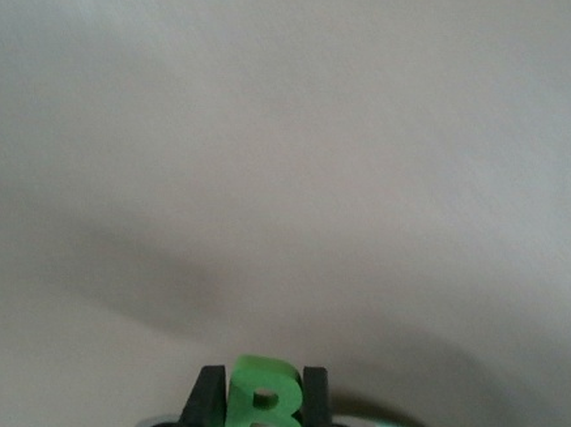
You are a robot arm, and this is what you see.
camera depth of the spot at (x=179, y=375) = 0.235 metres.
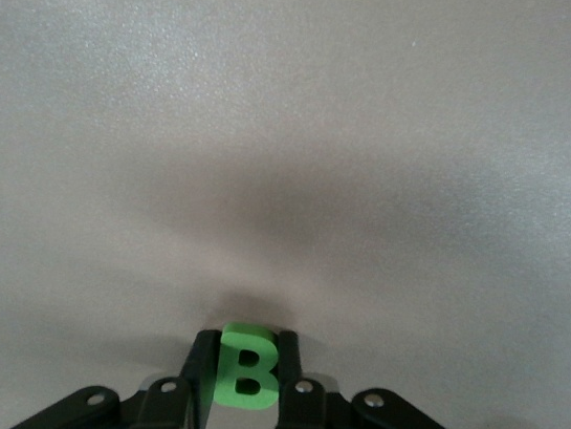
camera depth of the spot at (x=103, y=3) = 0.132 metres.
